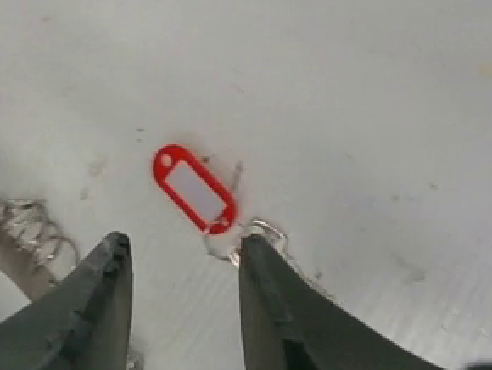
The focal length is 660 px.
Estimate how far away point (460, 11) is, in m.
0.294
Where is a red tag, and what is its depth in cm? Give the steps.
Location: (199, 194)
Edge pixels: (157, 152), (232, 227)
Size in the image = √((232 − 157)² + (227 − 152)²) = 106 px
True size ≈ 4.9 cm
Distance = focal length × true size ÷ size in the image = 660 × 4.9 ÷ 106 = 30.5 cm
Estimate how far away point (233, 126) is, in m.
0.307
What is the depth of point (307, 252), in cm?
29.1
